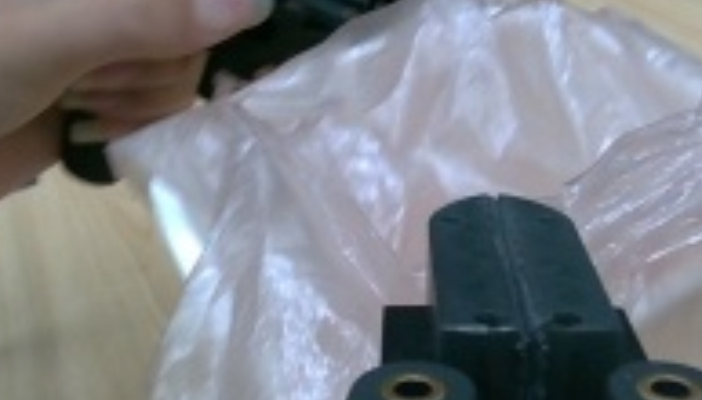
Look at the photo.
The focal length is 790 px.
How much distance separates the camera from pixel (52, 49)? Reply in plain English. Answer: The distance from the camera to pixel (52, 49) is 9.3 inches.
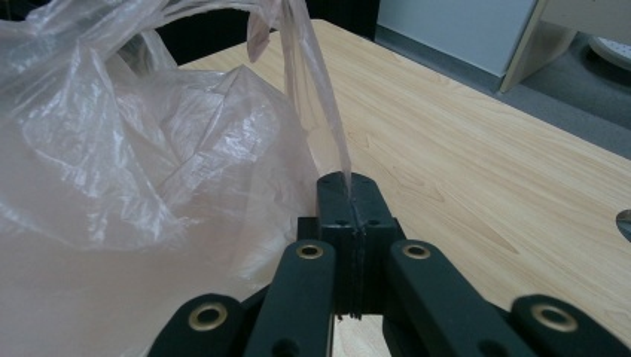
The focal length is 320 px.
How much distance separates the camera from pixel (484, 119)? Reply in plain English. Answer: The distance from the camera to pixel (484, 119) is 15.0 inches.
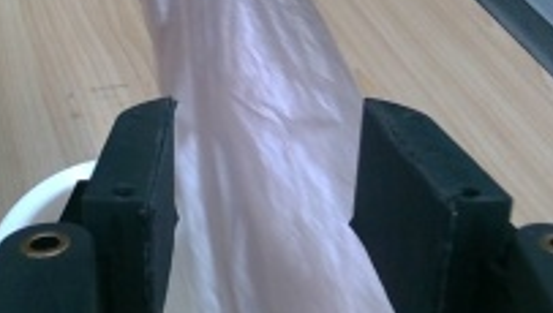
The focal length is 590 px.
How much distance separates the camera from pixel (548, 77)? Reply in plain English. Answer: The distance from the camera to pixel (548, 77) is 20.7 inches.
